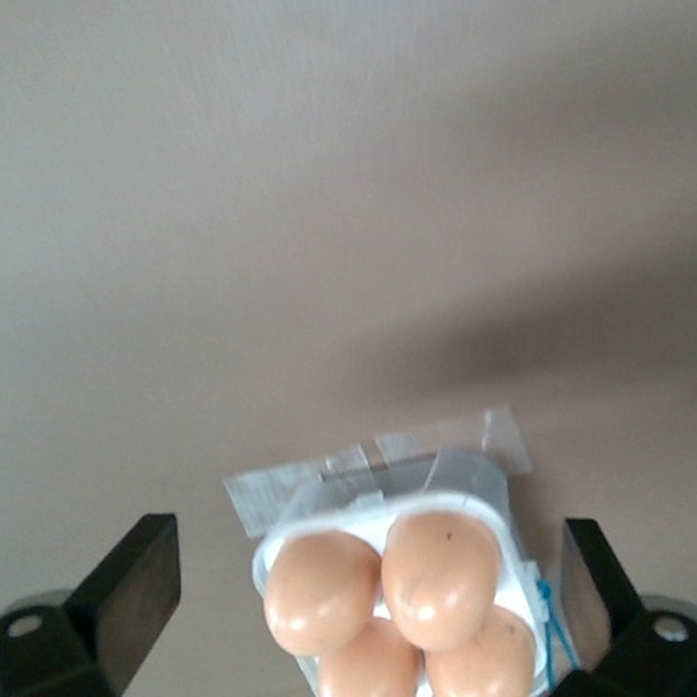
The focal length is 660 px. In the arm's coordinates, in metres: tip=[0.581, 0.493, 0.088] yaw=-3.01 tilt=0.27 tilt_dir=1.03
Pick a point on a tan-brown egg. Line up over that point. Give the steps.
Tan-brown egg: at (375, 664)
Where the gripper would land: (429, 372)
Gap right in the picture: about -0.014 m
Gap up in the picture: about -0.101 m
Picture right, in the arm's axes = (cos(yaw), sin(yaw)) = (cos(-3.01), sin(-3.01)) = (-0.991, -0.131)
Picture up, in the arm's axes = (-sin(yaw), cos(yaw)) = (0.131, -0.991)
Move = gap right * picture right + gap up * picture up = -0.014 * (-0.991, -0.131) + (-0.101) * (0.131, -0.991) = (0.001, 0.102) m
Goal = tip + move = (0.581, 0.493) + (0.001, 0.102) = (0.582, 0.595) m
Length of the move = sqrt(0.001^2 + 0.102^2) = 0.102 m
Lined up to begin with (within 0.02 m)? 0.102 >= 0.02, so no
